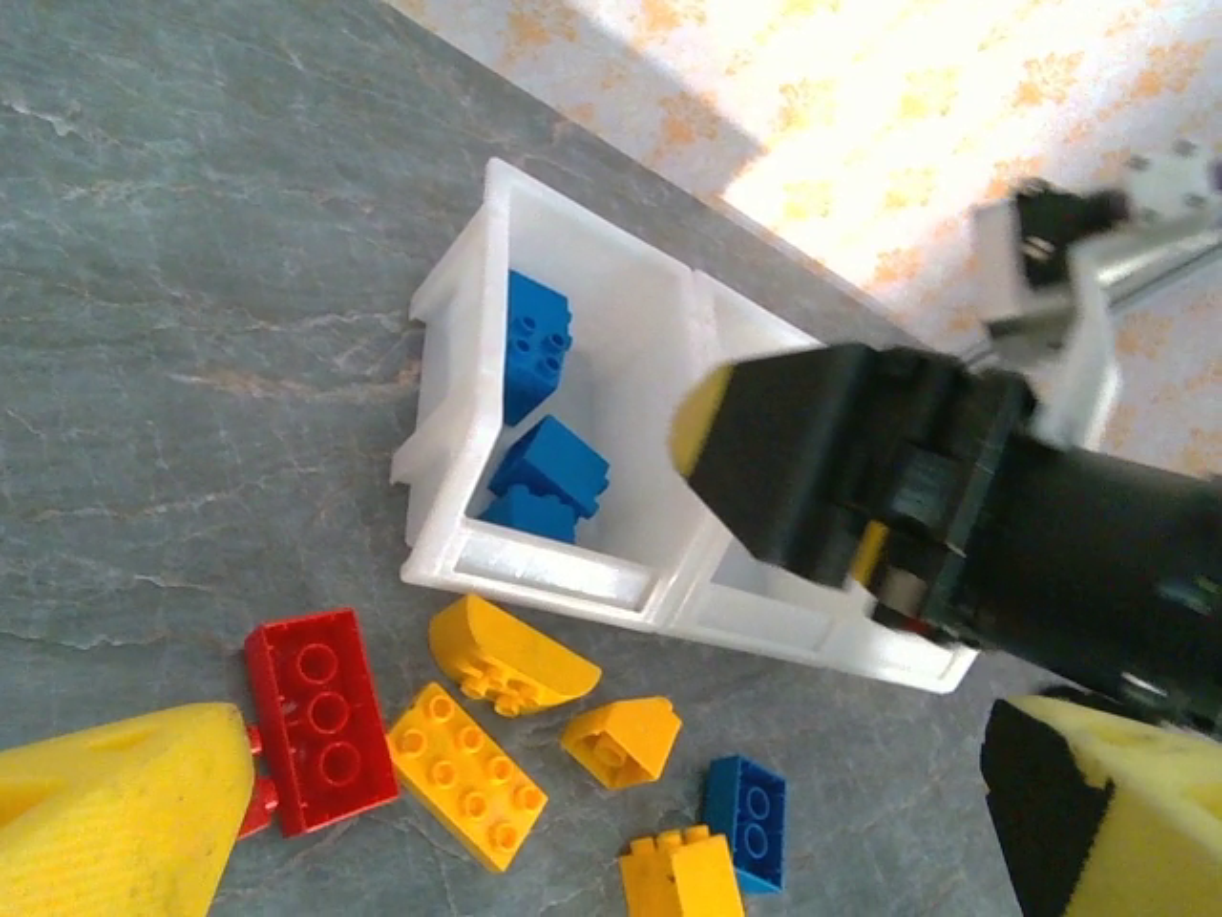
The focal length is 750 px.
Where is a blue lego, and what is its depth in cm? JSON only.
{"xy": [745, 793], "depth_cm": 33.2}
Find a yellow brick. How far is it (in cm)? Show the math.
Pixel: (447, 759)
Endpoints: (402, 715), (523, 840)
Size in pixels = sqrt((523 - 402)^2 + (840 - 715)^2) = 174 px
Actual size ≈ 6.2 cm
Depth = focal length * actual size / size in pixels = 750 * 6.2 / 174 = 26.7 cm
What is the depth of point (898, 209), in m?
0.685
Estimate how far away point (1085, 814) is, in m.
0.072
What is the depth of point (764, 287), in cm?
62.1
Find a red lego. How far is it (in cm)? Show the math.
Pixel: (312, 682)
Endpoints: (294, 619), (341, 817)
Size in pixels = sqrt((341 - 294)^2 + (817 - 619)^2) = 204 px
Actual size ≈ 6.3 cm
Depth = focal length * actual size / size in pixels = 750 * 6.3 / 204 = 23.2 cm
